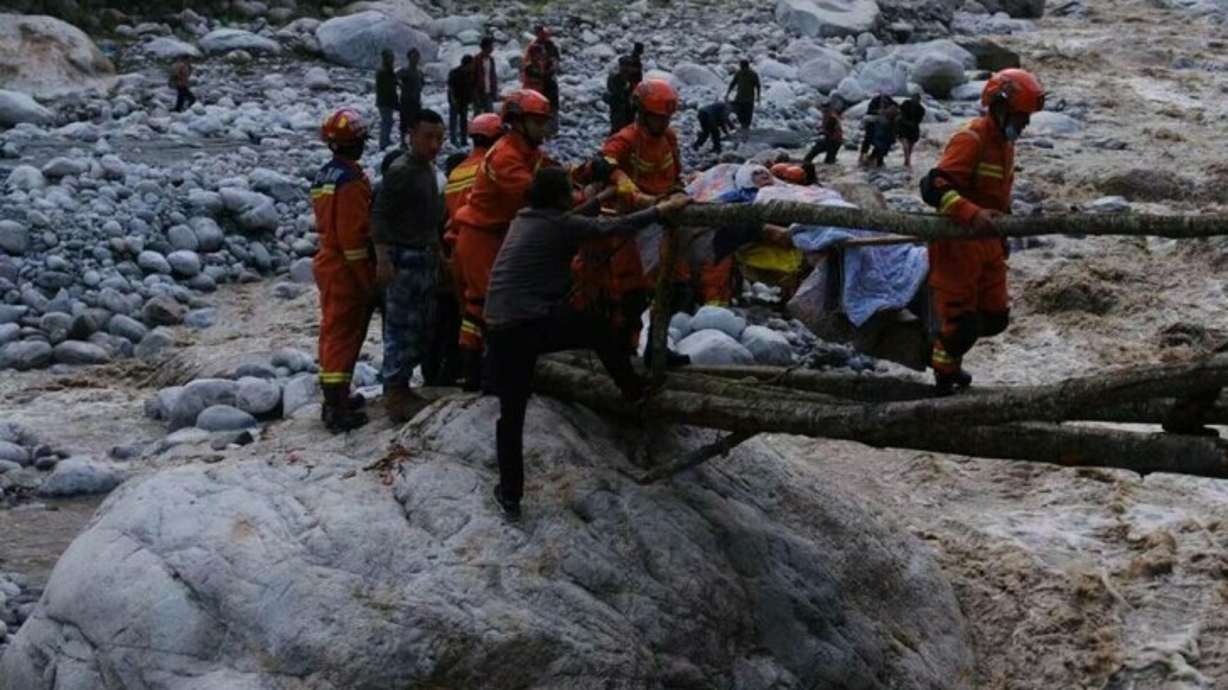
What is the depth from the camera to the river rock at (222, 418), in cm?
943.8
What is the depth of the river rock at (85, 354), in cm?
1103.1
